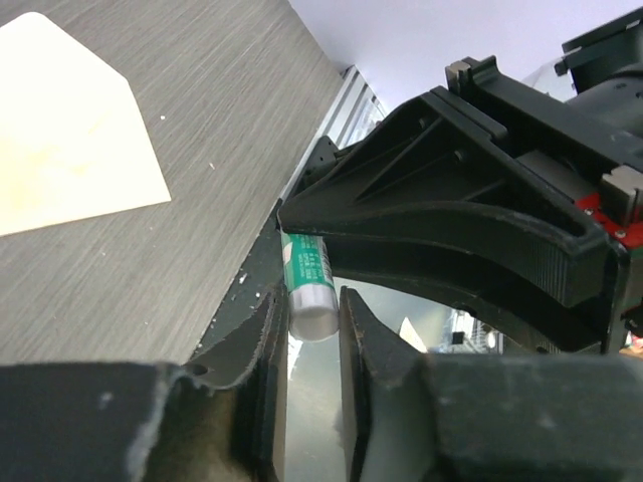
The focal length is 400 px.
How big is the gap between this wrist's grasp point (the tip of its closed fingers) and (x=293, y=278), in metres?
0.009

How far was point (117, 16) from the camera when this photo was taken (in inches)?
16.14

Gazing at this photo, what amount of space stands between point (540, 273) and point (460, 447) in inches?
3.18

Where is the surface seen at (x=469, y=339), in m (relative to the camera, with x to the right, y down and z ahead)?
(0.308, 0.203, 0.822)

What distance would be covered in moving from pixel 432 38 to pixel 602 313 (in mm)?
675

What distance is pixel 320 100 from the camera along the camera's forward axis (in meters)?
0.650

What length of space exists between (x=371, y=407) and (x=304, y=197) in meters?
0.116

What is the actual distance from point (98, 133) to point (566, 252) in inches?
15.82

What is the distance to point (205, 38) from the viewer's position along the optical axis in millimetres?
493

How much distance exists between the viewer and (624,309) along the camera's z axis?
10.9cm

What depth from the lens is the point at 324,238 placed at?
0.603 feet

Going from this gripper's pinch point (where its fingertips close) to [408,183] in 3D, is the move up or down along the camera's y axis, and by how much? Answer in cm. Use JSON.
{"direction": "up", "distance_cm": 4.1}

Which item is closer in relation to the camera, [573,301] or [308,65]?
[573,301]

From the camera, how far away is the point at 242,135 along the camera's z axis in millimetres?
508

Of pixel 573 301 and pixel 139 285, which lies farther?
pixel 139 285

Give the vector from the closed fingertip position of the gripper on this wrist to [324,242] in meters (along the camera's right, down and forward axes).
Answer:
(0.004, -0.018, 0.029)

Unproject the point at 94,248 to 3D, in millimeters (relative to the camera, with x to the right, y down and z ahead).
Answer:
(-203, 5, 350)

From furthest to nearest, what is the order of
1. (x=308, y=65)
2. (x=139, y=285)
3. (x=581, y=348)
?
(x=308, y=65), (x=139, y=285), (x=581, y=348)

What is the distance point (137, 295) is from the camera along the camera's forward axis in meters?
0.369

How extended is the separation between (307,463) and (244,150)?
0.398 m

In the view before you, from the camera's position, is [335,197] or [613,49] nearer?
[335,197]

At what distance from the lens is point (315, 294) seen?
0.143 meters

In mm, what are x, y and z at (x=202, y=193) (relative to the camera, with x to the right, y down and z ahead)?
(-135, -56, 445)

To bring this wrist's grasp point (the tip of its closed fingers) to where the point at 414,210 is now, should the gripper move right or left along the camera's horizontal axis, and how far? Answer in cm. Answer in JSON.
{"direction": "right", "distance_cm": 3.3}

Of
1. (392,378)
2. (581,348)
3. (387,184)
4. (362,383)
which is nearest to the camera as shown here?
(392,378)

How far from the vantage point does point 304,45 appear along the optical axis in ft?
2.125

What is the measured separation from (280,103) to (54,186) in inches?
13.08
